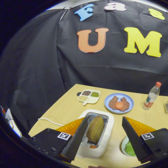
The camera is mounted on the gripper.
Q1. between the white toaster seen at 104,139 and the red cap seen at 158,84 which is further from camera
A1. Looks like the red cap.

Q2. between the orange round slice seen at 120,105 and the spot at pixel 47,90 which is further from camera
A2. Looks like the spot at pixel 47,90.

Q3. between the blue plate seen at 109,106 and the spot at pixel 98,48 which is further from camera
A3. Looks like the spot at pixel 98,48.

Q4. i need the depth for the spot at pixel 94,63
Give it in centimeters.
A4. 72.5 cm.

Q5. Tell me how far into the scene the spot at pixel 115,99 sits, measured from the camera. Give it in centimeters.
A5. Somewhere near 49.7 cm.

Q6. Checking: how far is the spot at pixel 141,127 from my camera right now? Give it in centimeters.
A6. The camera is 6.8 cm from the spot at pixel 141,127.

